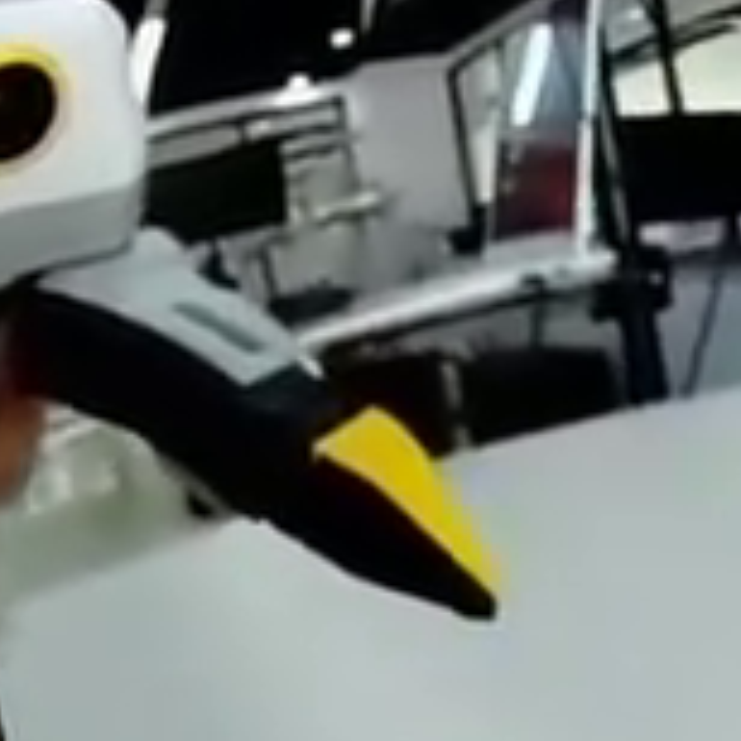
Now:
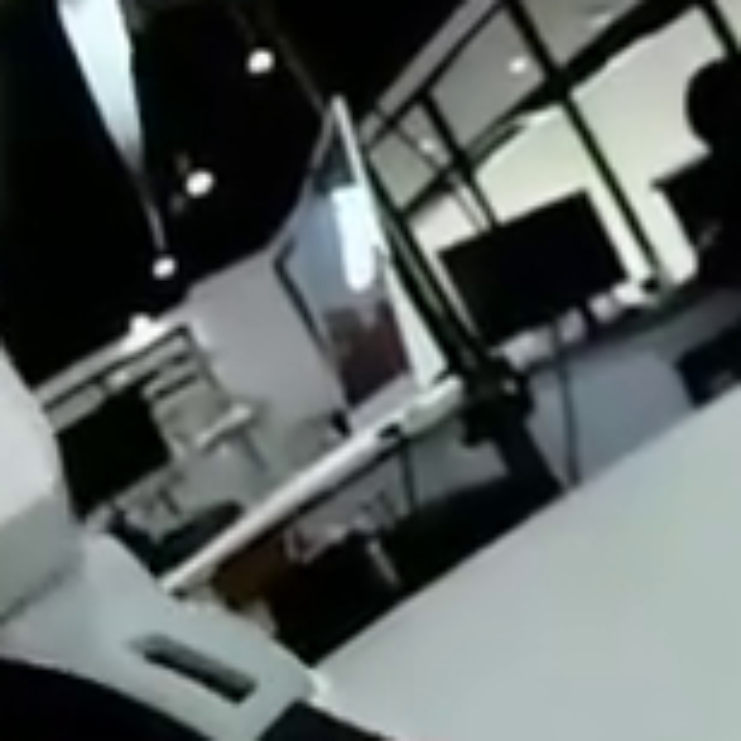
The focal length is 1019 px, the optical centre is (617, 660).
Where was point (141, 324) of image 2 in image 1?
[300, 83]
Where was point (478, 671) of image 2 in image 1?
[544, 536]
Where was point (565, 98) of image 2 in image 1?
out of view
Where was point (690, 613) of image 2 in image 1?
out of view
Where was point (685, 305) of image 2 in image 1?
out of view
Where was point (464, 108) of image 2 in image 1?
out of view
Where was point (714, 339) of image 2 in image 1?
out of view
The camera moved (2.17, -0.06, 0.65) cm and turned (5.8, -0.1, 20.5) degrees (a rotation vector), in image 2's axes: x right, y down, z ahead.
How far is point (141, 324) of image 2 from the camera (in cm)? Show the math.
In image 1: (300, 83)
Lens distortion: too large to triangulate
Estimated depth: about 437.6 cm
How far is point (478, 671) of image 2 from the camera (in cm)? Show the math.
In image 1: (544, 536)
Lens distortion: small
With the camera's turn undone = (544, 536) rotated by (-5.8, 0.1, -20.5) degrees = (526, 670)
Disparity in x = 526 - 478 = 48 px
Pixels from centre = 526 - 617 = -91 px
Depth = (focal length * move right - pixels from centre * move ahead) / disparity = (1019 * 2.17 - (-91) * 0.65) / 48 = (2211.23 - (-59.15)) / 48 = 2270.38 / 48 = 47.3 cm
